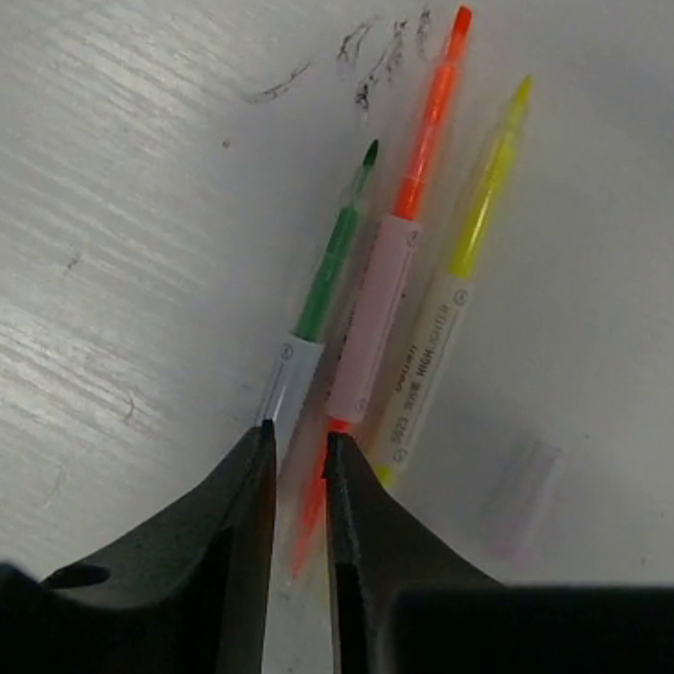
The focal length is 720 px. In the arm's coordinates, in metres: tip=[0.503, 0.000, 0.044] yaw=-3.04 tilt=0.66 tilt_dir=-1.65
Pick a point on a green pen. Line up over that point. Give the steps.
Green pen: at (299, 354)
Spot straight below the gripper: (292, 409)
Error right in the picture ≈ 0.001 m
Error up in the picture ≈ 0.014 m
Picture right, in the arm's axes = (cos(yaw), sin(yaw)) = (cos(-3.04), sin(-3.04)) = (-0.995, -0.101)
Picture up, in the arm's axes = (-sin(yaw), cos(yaw)) = (0.101, -0.995)
Move = error right * picture right + error up * picture up = 0.001 * (-0.995, -0.101) + 0.014 * (0.101, -0.995) = (0.000, -0.014) m
Target = tip + move = (0.503, 0.000) + (0.000, -0.014) = (0.503, -0.014) m
Length of the move = sqrt(0.000^2 + (-0.014)^2) = 0.014 m
Lined up to begin with (within 0.02 m)? 0.014 < 0.02, so yes
